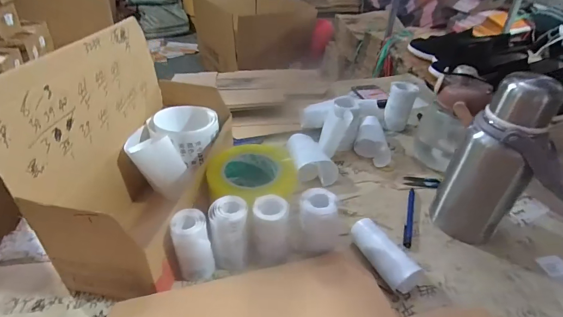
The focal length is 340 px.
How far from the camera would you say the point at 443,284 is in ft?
1.471

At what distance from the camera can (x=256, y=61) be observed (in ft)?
8.200

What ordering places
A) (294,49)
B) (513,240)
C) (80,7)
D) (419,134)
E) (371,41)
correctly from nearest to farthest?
1. (513,240)
2. (419,134)
3. (80,7)
4. (371,41)
5. (294,49)

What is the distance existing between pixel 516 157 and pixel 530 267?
182mm

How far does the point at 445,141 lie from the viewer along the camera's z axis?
0.659 metres

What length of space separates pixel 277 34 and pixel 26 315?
2.454 meters

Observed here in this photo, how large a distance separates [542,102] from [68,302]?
0.609 meters

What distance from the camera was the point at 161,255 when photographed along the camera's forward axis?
0.387 meters

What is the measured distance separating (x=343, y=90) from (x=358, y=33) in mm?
1381

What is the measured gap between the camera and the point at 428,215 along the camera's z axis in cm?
54.7

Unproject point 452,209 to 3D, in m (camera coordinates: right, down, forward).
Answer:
(0.260, 0.077, 0.511)

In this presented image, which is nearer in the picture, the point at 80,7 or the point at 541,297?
the point at 541,297

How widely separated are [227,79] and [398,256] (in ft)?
2.526

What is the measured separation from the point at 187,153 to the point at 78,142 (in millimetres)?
154

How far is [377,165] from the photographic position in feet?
2.158

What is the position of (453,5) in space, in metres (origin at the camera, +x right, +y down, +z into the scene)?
(1.064, -0.946, 2.075)

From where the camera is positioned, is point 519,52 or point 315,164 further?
point 519,52

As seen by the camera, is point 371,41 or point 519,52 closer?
point 519,52

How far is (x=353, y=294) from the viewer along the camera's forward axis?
388 mm

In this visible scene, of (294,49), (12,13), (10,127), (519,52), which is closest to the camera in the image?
(10,127)

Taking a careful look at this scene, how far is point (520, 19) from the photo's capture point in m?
1.887

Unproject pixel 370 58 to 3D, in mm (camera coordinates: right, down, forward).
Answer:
(554, -625, 2091)

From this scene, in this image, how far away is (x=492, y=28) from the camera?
1912 millimetres
